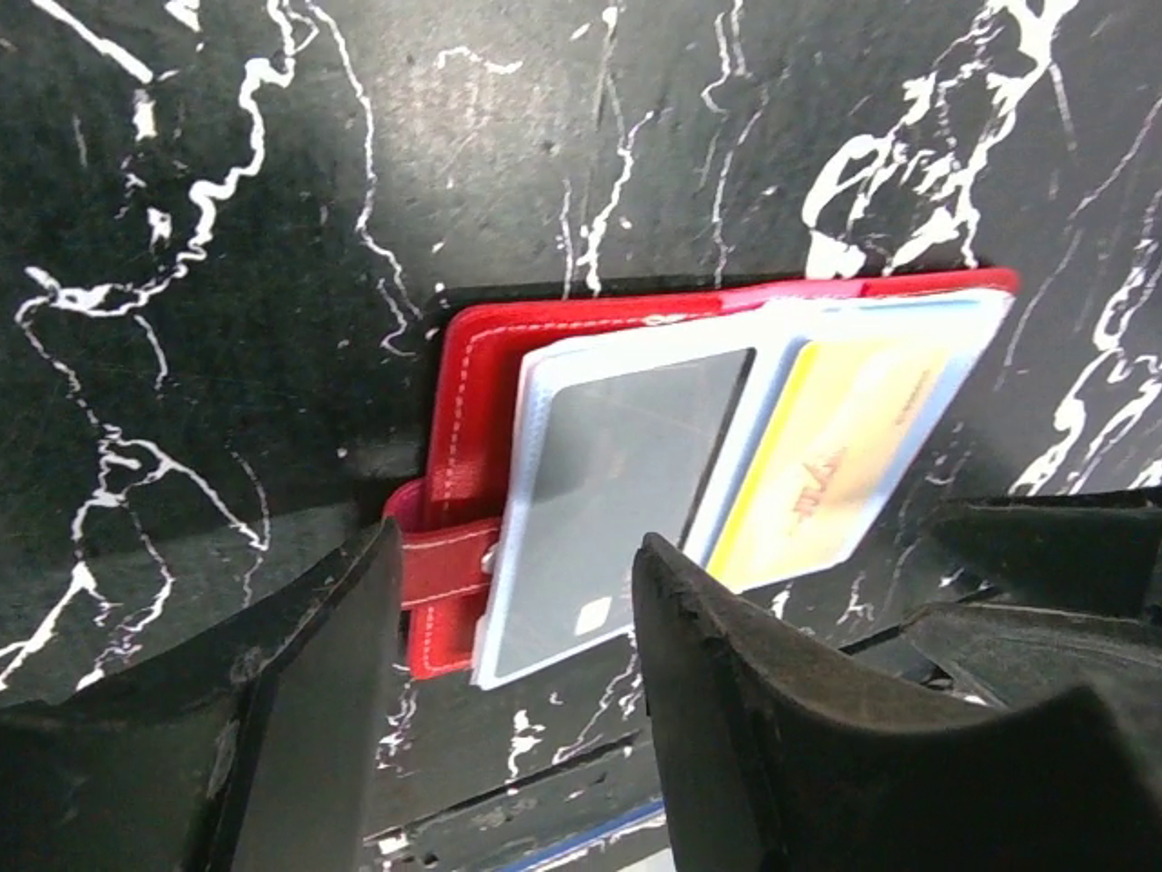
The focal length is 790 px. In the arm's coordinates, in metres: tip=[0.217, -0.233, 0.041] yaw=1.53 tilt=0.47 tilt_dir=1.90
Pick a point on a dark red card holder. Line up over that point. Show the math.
Dark red card holder: at (443, 507)
Spot straight below the gripper: (473, 477)
Offset right in the picture ≈ -0.007 m
Offset up in the picture ≈ -0.005 m
Picture right, in the arm's axes = (cos(yaw), sin(yaw)) = (cos(1.53), sin(1.53)) = (0.041, 0.999)
Picture up, in the arm's axes = (-sin(yaw), cos(yaw)) = (-0.999, 0.041)
Move = offset right × picture right + offset up × picture up = -0.007 × (0.041, 0.999) + (-0.005) × (-0.999, 0.041) = (0.005, -0.007) m
Goal = tip + move = (0.217, -0.233) + (0.005, -0.007) = (0.222, -0.240) m
Distance to move = √(0.005² + (-0.007)²) = 0.009 m
Lined up before the move (within 0.02 m)? 0.009 < 0.02, so yes
